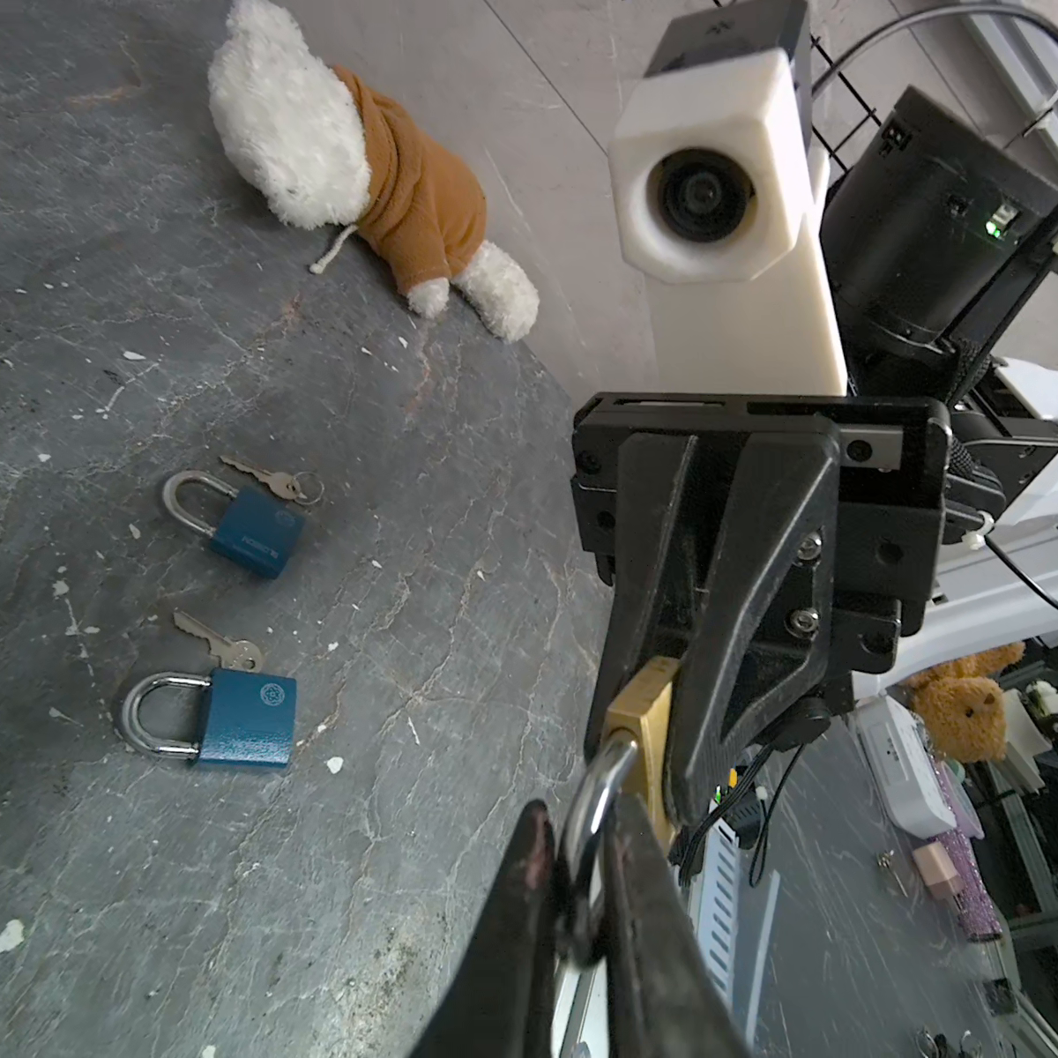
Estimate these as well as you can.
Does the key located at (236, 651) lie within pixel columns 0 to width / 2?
yes
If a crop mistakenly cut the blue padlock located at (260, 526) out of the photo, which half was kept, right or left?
right
